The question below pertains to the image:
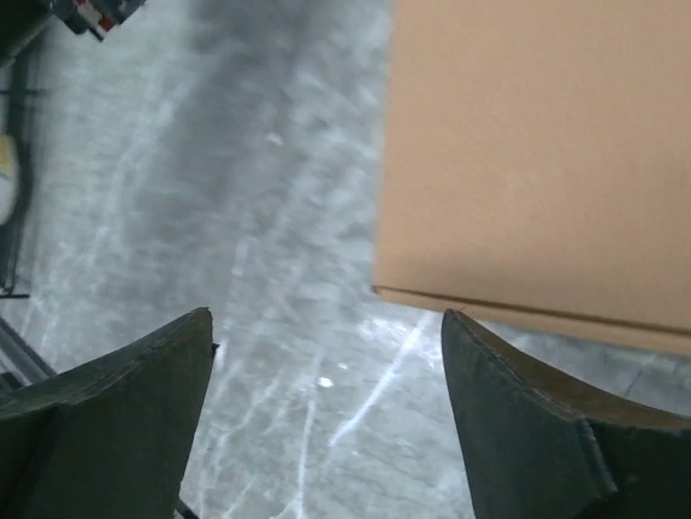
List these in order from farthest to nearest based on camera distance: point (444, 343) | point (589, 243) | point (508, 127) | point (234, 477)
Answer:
point (234, 477) > point (508, 127) > point (589, 243) > point (444, 343)

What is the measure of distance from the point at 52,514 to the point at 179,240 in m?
0.28

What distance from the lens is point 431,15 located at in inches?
8.62

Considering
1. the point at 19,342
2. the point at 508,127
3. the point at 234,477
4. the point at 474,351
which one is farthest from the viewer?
the point at 19,342

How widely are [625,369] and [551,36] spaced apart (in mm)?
129

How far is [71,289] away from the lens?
1.444 feet

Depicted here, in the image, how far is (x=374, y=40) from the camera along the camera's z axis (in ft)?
0.78

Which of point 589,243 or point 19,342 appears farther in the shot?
point 19,342

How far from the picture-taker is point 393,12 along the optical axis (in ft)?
0.76

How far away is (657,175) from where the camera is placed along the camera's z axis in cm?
16.2

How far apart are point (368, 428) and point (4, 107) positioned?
0.59m

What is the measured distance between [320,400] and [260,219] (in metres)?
0.11

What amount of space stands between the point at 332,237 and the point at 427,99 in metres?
0.08

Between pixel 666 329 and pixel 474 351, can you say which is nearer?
pixel 474 351

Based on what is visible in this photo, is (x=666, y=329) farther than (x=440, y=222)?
No

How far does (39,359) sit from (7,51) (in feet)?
1.18

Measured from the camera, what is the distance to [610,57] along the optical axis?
0.17 m

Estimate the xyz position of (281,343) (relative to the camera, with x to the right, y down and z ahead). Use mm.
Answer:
(-37, 48, 272)

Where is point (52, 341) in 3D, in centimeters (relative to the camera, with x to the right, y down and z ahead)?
(-29.2, 8.1, 46.5)

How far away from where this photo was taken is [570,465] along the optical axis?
0.213ft

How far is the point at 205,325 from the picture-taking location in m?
0.14

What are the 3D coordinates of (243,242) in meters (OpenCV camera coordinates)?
(-0.063, -0.010, 0.294)

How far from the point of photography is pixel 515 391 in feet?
0.28
